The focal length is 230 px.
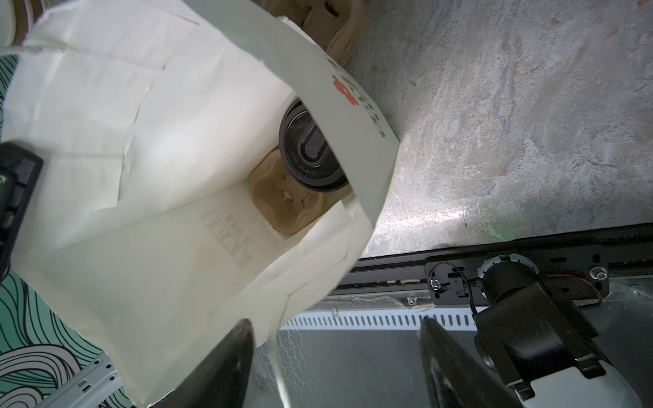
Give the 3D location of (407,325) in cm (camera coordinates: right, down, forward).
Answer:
(12.4, 19.1, 37.9)

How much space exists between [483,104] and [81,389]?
673mm

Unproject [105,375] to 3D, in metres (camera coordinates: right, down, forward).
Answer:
(-0.358, 0.256, 0.362)

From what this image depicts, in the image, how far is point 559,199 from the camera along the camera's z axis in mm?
276

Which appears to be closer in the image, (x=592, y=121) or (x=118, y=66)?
(x=118, y=66)

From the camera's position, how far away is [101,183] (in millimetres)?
156

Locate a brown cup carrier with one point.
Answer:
(285, 201)

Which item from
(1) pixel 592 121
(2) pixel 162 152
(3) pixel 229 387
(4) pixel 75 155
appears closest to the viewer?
(3) pixel 229 387

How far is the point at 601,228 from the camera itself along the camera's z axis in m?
0.273

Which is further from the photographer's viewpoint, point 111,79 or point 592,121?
point 592,121

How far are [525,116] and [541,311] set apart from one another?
197mm

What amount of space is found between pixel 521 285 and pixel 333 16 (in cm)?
38.7

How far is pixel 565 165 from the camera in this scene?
0.871 ft

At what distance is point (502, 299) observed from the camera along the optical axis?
252 millimetres

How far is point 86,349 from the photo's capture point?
57.6 cm

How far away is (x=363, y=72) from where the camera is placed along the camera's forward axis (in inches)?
12.07

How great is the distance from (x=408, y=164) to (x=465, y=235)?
121 mm

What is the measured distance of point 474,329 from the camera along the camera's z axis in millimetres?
224
